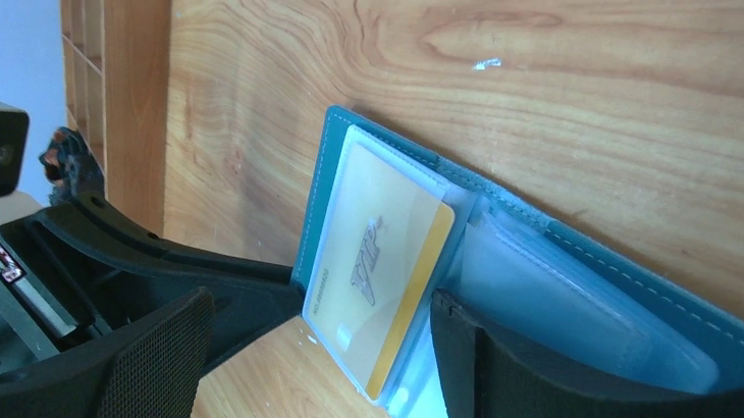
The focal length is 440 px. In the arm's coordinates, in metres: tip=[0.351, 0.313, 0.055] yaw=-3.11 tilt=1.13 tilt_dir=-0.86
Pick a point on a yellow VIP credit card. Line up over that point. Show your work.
Yellow VIP credit card: pixel (389, 221)
Going straight down, the gripper lands at: (371, 292)
Offset right in the image ≈ 0.012 m
Offset up in the image ≈ 0.027 m
Image right, in the arm's axes = (cos(yaw), sin(yaw)) = (cos(-3.11), sin(-3.11)) = (-1.000, -0.032)
Image up, in the arm's axes = (-sin(yaw), cos(yaw)) = (0.032, -1.000)
Move = offset right · image right + offset up · image up = 0.012 · (-1.000, -0.032) + 0.027 · (0.032, -1.000) = (-0.011, -0.027) m
Target = tip + move = (0.351, 0.313) + (-0.011, -0.027) = (0.340, 0.286) m
Distance to move = √((-0.011)² + (-0.027)²) = 0.029 m
Lined up to begin with (within 0.02 m)? 0.029 ≥ 0.02, so no
